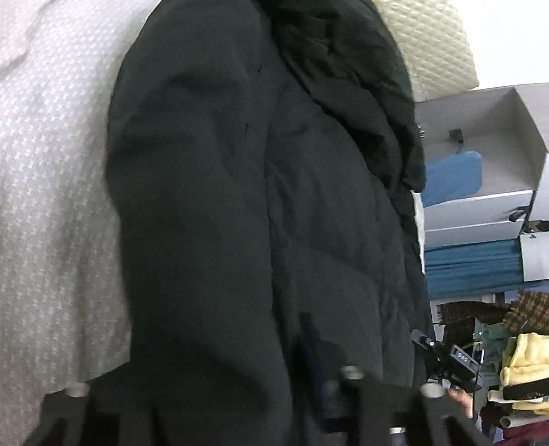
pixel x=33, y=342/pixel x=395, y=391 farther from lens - Pixel x=33, y=342.
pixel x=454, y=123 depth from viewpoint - 132.9cm.
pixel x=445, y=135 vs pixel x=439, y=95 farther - Pixel x=445, y=135.
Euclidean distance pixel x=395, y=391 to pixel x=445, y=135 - 184.2cm.
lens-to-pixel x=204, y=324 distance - 8.4cm.
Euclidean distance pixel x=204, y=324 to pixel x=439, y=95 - 160.3cm.
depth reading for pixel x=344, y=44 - 24.3cm.
